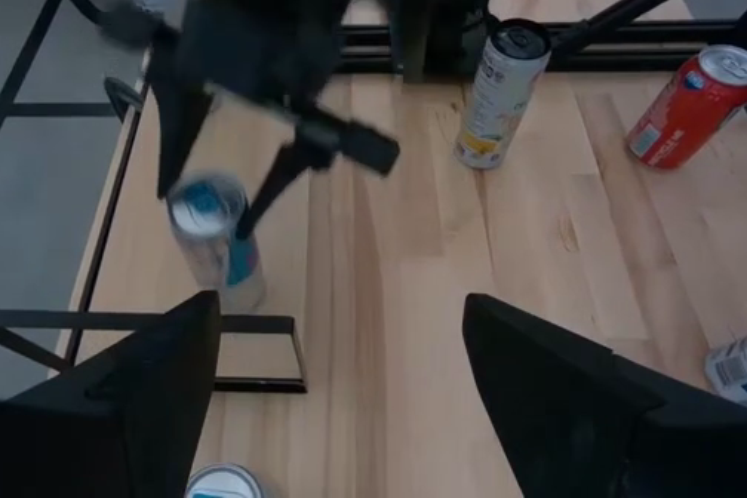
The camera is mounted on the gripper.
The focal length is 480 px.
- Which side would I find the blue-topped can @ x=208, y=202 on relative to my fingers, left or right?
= left
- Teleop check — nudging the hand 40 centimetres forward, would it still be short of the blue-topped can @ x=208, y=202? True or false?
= False
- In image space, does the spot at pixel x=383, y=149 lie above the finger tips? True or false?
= True
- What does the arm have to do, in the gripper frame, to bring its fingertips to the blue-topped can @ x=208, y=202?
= Left: 7.6 centimetres, then down: 2.8 centimetres, then forward: 19.5 centimetres
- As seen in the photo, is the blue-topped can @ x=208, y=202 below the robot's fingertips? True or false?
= False
